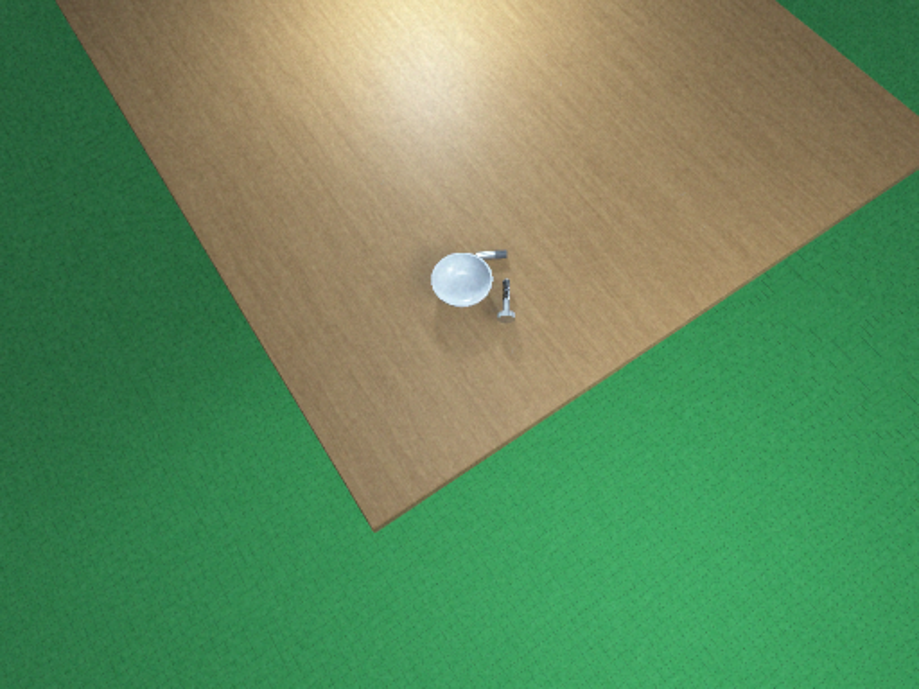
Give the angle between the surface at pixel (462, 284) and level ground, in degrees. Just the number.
0

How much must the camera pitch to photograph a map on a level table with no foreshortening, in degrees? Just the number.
24

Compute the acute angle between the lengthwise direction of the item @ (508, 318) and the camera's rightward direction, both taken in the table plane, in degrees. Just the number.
88

